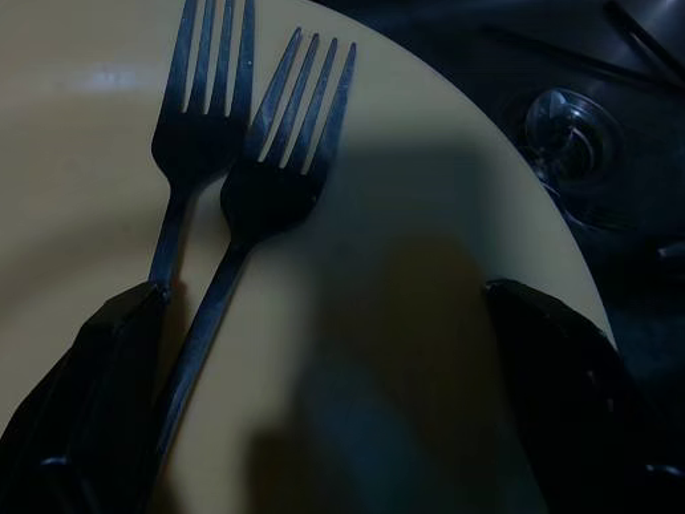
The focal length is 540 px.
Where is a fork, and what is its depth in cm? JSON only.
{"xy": [197, 144], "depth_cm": 13.0}
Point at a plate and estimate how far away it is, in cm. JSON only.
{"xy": [347, 416], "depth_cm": 10.1}
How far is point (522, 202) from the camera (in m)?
0.122
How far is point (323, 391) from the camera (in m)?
0.105
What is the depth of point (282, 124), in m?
0.134
